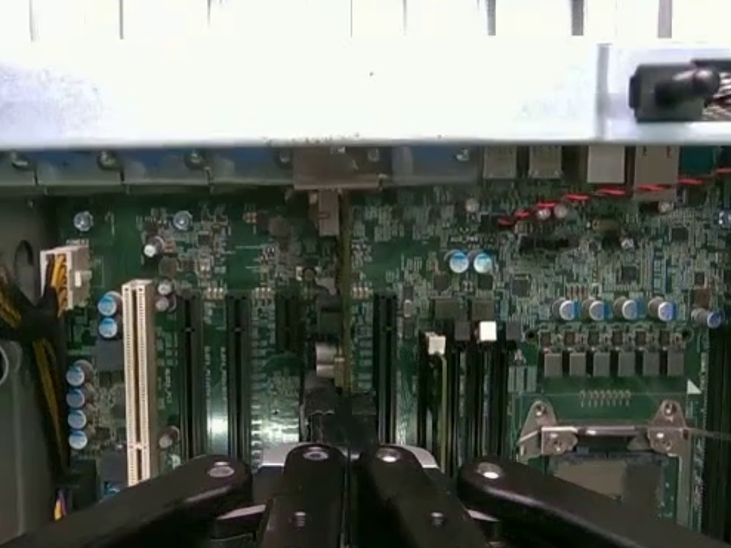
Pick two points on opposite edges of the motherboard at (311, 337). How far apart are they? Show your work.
Physical size ≈ 27.7 cm
Edges: (68, 337), (713, 337)
Apparent size = 713 − 68 = 645 px
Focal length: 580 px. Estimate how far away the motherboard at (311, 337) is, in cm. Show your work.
Depth = focal length × physical size / apparent size = 580 × 27.7 / 645 = 24.9 cm
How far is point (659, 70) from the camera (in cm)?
9.3
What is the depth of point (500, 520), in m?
0.095
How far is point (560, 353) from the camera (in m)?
0.246
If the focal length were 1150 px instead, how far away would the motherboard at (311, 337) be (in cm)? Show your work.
Depth = focal length × physical size / apparent size = 1150 × 27.7 / 645 = 49.4 cm
